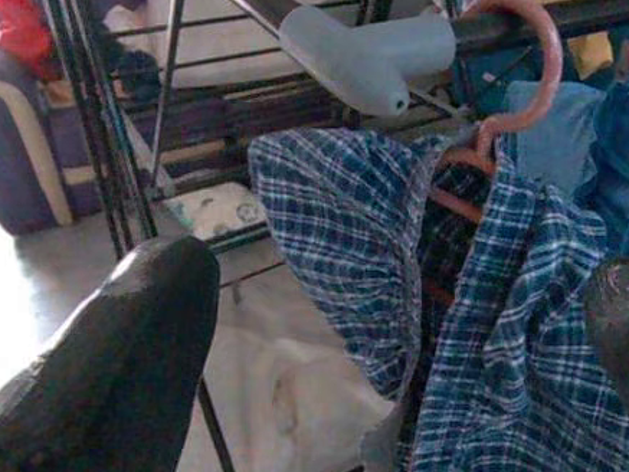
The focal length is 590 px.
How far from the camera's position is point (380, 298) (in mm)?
359

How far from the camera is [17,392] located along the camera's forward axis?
0.07m

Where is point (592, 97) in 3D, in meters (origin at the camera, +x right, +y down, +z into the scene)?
(0.194, -0.097, 0.393)

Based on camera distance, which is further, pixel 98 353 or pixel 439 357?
pixel 439 357

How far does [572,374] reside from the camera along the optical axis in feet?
0.98

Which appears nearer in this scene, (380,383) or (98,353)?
(98,353)

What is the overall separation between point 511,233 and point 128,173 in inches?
23.80

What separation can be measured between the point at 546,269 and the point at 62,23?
814mm

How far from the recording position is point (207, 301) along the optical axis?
95 millimetres

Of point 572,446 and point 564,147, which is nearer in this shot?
point 572,446

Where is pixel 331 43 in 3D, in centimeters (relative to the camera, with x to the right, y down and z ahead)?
(0.7, -7.0, 21.6)

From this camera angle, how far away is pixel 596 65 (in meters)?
0.86

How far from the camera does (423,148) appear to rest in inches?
12.23

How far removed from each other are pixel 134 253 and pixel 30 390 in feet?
0.09

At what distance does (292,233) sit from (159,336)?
29.5 cm

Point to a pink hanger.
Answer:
[550, 58]

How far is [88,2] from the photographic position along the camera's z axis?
30.12 inches

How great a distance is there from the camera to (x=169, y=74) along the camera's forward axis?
0.53 meters
